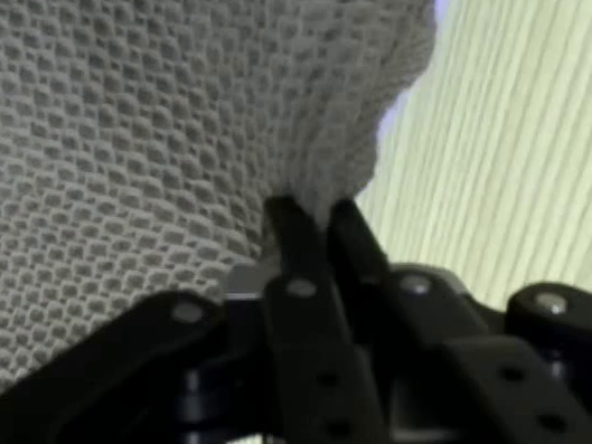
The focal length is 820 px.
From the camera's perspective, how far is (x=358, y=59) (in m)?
0.161

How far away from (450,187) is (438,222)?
0.049ft

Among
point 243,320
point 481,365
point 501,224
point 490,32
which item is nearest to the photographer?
point 481,365

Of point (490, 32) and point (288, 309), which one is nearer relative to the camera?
point (288, 309)

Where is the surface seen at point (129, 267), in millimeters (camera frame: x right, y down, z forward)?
(-39, 11, 188)

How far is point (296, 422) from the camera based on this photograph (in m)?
0.091

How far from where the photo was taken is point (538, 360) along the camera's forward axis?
4.15 inches

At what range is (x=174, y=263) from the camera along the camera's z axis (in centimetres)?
18.3

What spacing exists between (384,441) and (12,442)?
4.1 cm

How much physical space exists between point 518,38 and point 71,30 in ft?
0.496

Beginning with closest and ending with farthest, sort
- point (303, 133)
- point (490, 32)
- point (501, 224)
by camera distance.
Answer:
point (303, 133) → point (490, 32) → point (501, 224)

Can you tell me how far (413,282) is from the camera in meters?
0.133

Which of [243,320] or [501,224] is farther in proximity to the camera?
[501,224]

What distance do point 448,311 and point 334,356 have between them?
0.083 feet

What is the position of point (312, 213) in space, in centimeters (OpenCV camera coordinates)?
(0.3, -0.2, 16.4)

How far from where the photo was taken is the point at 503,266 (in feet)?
1.080

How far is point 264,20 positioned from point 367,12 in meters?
0.021

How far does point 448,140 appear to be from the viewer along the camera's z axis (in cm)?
29.3

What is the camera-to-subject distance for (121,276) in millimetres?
188

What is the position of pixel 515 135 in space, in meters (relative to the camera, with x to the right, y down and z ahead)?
(0.075, -0.030, 0.298)

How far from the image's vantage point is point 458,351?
0.352 feet

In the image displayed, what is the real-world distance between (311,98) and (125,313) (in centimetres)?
6.6

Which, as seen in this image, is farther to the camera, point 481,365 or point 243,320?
point 243,320
